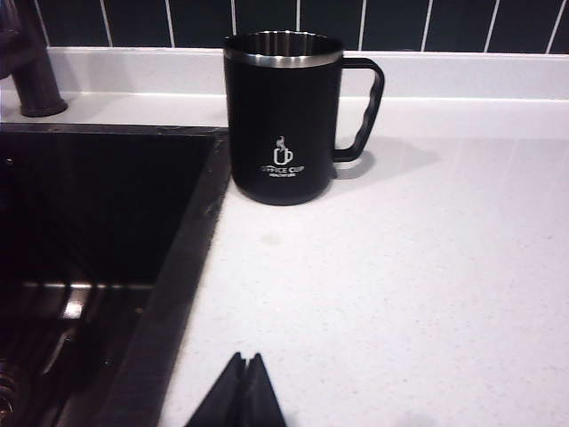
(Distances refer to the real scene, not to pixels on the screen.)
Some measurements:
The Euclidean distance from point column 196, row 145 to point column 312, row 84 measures 186 mm.
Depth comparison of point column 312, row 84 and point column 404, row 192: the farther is point column 404, row 192.
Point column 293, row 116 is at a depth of 273 mm.
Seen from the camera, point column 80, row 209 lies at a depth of 456 mm.
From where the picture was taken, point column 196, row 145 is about 413 mm away.
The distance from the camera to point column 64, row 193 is 446 mm.
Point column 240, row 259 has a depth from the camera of 261 mm.
